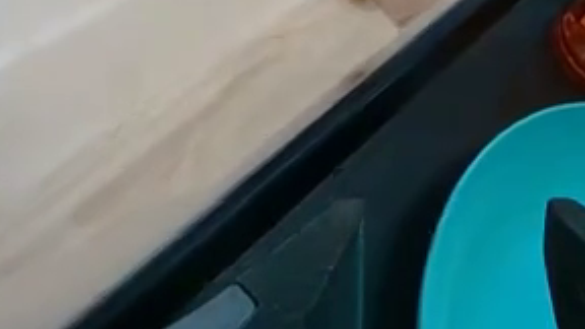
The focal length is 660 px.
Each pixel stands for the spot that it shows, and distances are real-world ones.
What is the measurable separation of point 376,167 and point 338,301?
237 mm

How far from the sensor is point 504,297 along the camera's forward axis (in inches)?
12.03

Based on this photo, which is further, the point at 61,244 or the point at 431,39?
the point at 431,39

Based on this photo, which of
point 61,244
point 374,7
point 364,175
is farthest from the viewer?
point 374,7

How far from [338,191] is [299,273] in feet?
0.743

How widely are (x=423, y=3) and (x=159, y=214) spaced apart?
0.186m

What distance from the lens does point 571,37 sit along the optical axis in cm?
36.7

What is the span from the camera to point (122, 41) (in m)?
0.304

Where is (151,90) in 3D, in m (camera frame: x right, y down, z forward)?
(-0.060, -0.033, 0.300)

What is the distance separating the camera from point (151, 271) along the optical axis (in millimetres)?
257

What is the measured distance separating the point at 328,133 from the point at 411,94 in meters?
0.061

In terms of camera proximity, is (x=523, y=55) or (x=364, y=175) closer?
(x=364, y=175)

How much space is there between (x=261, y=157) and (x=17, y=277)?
105mm

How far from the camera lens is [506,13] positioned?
0.375 m

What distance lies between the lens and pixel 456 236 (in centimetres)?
28.8

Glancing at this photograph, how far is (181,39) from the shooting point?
312mm

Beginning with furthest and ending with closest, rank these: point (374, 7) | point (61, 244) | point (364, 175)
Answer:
point (374, 7) > point (364, 175) > point (61, 244)

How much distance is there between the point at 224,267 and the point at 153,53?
0.332 feet

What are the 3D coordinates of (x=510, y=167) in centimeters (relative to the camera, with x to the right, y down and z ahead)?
(10.7, 0.2, 31.0)

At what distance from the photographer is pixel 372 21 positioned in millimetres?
347

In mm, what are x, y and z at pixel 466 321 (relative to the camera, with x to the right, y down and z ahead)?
(79, 71, 295)

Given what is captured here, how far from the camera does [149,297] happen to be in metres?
0.256

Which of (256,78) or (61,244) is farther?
(256,78)
